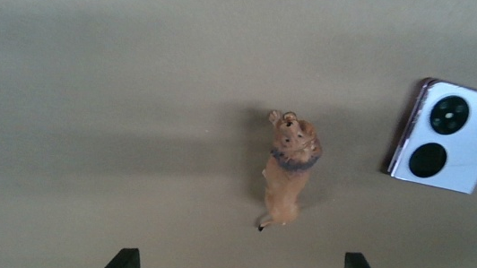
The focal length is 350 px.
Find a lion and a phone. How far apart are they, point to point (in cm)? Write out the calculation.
Lion: pixel (296, 151), depth: about 21.5 cm
Phone: pixel (455, 127), depth: about 27.1 cm
Difference in the image plane: about 13.2 cm
Depth difference = 27.1 - 21.5 = 5.6 cm
Distance = sqrt(difference in the image plane^2 + depth difference^2) = sqrt(13.2^2 + 5.6^2) = 14.3 cm
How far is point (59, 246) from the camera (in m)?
0.320
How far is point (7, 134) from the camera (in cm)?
27.8
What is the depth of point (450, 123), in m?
0.270
